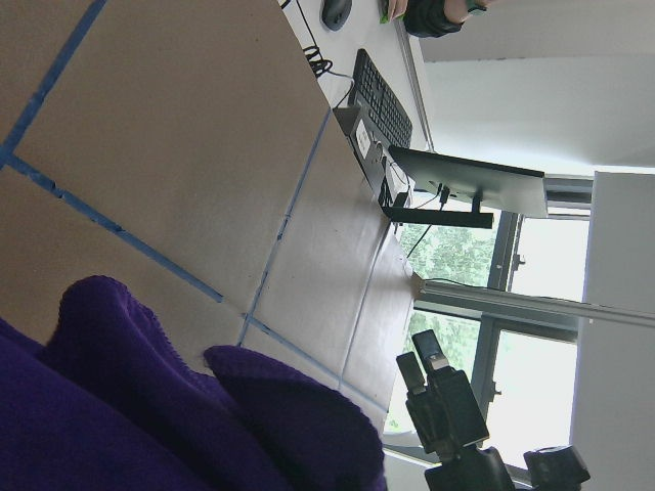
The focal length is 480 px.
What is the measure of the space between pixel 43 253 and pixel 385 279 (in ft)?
2.96

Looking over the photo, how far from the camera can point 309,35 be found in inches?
36.90

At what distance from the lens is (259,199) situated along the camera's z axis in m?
0.69

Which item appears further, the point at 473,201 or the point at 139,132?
the point at 473,201

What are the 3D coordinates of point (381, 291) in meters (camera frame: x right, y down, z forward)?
(0.135, 0.108, 1.208)

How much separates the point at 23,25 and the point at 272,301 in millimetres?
486

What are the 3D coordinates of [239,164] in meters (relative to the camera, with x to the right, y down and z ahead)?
(-0.119, -0.114, 0.643)

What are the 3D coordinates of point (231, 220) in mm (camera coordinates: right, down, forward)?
(-130, -38, 642)

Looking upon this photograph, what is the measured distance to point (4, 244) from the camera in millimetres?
385

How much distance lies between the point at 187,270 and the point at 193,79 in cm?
22.4

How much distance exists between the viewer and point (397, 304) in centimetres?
134.5

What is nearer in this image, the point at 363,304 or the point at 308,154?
the point at 308,154

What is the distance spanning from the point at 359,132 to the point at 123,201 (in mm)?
677

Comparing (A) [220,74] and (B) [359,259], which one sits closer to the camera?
(A) [220,74]

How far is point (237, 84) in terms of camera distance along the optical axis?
2.028ft

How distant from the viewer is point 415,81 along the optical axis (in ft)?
5.07

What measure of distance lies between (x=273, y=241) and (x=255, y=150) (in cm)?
14.6

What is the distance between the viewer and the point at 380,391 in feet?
4.25

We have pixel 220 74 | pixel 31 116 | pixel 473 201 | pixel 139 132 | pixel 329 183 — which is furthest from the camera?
pixel 473 201

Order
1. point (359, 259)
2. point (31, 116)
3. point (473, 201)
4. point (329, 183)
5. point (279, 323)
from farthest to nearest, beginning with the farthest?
point (473, 201), point (359, 259), point (329, 183), point (279, 323), point (31, 116)

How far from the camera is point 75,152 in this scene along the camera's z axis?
1.412ft

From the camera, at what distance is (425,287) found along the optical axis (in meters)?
1.50

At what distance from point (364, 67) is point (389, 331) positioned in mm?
693
